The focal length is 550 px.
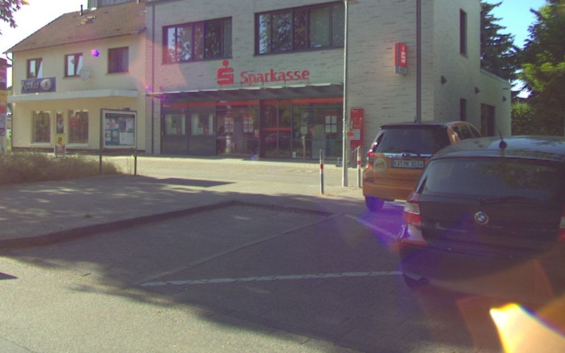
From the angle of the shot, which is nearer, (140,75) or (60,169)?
(60,169)

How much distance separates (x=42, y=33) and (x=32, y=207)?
26868 mm

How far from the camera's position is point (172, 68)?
2563 centimetres

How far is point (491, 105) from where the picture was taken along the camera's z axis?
2977 cm

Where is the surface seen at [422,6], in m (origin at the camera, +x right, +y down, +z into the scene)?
(4.93, -5.89, 20.07)

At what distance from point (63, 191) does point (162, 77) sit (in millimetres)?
13870

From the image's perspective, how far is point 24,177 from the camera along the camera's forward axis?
14191mm

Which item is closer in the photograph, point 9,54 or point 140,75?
point 140,75

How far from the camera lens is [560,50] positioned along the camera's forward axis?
1830cm

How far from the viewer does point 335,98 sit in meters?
21.9

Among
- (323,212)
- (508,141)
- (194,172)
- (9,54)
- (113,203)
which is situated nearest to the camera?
(508,141)

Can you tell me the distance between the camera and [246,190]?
1362 cm

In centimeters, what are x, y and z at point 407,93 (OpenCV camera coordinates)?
(442, -293, 2056)

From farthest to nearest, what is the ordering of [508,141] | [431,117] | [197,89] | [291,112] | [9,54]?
[9,54], [197,89], [291,112], [431,117], [508,141]

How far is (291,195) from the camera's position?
1248 centimetres

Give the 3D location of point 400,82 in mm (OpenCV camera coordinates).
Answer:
(4203, -3328, 20641)

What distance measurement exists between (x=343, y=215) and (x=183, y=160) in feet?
50.4

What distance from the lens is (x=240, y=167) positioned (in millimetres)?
20268

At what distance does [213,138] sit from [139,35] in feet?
21.6

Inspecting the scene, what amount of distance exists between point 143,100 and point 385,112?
12149 mm

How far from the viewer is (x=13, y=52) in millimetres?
31227

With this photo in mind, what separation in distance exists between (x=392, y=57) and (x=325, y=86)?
276 centimetres
